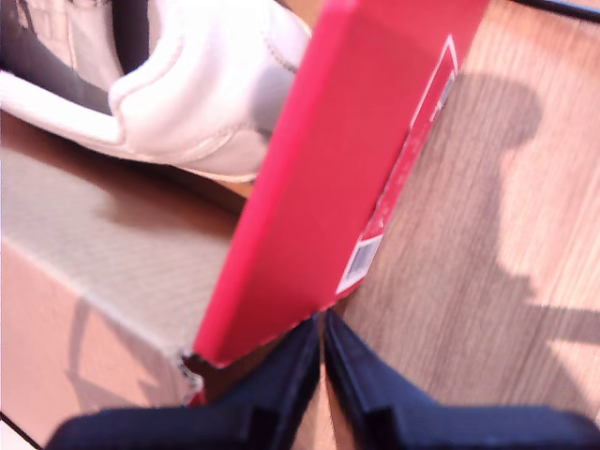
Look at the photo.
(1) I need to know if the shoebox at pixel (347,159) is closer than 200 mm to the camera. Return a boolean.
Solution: True
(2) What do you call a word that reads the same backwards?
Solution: A palindrome
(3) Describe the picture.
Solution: A black gripper is at the edge of an open cardboard box with a red lid and white shoes inside, on a wood-grain surface with shadows across it.
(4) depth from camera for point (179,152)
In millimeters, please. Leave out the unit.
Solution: 135
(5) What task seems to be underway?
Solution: Handling a box's red lid
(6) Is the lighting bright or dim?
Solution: Bright
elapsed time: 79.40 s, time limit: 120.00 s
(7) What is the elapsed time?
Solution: 79.40 s
